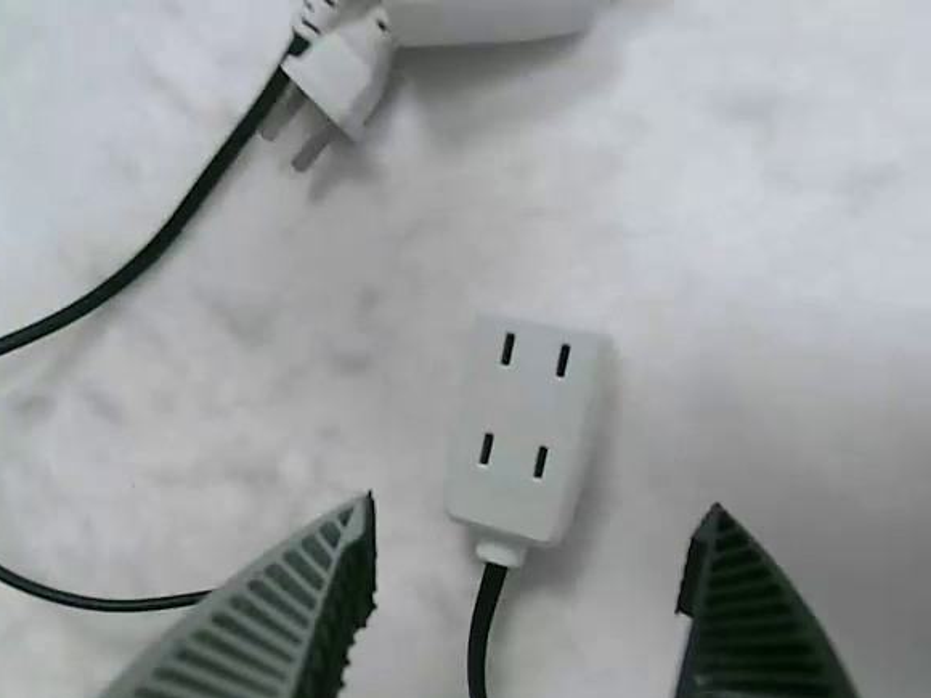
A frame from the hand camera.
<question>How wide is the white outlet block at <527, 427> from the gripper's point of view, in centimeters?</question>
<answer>The white outlet block at <527, 427>: about 3.1 centimeters.</answer>
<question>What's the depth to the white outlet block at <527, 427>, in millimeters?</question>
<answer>Estimated at 160 millimeters.</answer>
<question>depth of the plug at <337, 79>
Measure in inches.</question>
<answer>I'd estimate 7.0 inches.</answer>
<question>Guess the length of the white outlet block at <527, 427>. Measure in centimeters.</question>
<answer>Roughly 4.8 centimeters at its longest.</answer>
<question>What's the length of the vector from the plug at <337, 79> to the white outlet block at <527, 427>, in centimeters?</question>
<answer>Looks like 9.6 centimeters.</answer>
